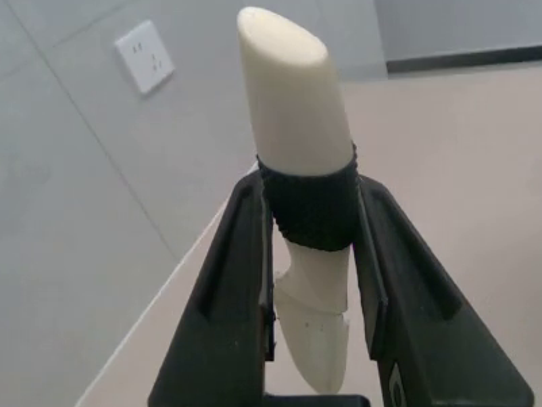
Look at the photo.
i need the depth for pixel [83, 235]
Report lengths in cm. 61.0 cm
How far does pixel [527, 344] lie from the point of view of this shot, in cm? 47.6 cm
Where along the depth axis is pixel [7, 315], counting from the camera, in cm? 52.6 cm
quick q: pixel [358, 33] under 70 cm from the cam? No
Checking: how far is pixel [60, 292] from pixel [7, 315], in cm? 7.0 cm
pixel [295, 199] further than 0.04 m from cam Yes
